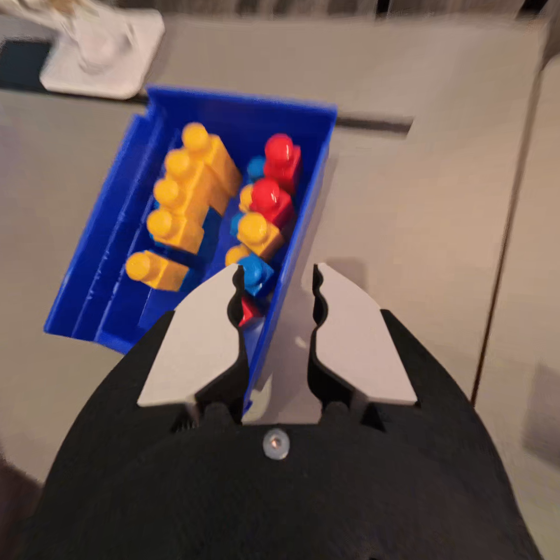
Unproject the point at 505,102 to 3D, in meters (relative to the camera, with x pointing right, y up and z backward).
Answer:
(0.277, 0.217, -0.288)

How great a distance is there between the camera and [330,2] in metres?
1.235

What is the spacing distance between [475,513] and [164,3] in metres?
2.376

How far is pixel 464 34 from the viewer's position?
31.0cm

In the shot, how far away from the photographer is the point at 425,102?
30.4 centimetres

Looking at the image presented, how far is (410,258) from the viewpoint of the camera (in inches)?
10.80

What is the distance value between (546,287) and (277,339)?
0.965 ft

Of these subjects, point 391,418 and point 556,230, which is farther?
point 556,230

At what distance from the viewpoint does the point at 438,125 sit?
0.971 feet

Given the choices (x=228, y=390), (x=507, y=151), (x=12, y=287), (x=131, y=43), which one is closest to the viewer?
(x=228, y=390)

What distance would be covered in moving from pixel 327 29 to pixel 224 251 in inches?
14.41

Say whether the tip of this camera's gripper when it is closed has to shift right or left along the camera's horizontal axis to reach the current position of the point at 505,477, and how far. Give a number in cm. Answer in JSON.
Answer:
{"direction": "right", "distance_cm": 4.8}

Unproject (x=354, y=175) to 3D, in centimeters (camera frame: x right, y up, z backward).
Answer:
(9.6, 13.5, -30.3)

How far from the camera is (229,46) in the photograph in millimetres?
374

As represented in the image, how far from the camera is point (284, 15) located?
127.4cm

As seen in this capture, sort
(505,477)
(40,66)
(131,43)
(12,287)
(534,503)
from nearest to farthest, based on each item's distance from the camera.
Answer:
1. (505,477)
2. (534,503)
3. (12,287)
4. (131,43)
5. (40,66)

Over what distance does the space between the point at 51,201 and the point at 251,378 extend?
0.450 m

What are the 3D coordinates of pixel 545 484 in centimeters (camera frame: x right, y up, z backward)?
(25.9, -20.0, -22.9)

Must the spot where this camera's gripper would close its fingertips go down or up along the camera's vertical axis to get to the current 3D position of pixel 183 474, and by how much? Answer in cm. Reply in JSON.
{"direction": "down", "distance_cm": 4.4}

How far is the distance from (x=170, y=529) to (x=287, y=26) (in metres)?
0.540

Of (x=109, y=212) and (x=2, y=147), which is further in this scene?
(x=2, y=147)

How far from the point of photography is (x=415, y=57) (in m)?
0.317

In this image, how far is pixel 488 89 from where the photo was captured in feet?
0.962

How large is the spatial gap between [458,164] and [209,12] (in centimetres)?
190.3

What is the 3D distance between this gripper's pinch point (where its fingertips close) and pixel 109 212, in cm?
21.8

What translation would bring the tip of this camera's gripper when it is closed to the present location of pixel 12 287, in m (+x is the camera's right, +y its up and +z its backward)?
(-0.419, -0.018, -0.224)

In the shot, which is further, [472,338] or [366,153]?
[366,153]
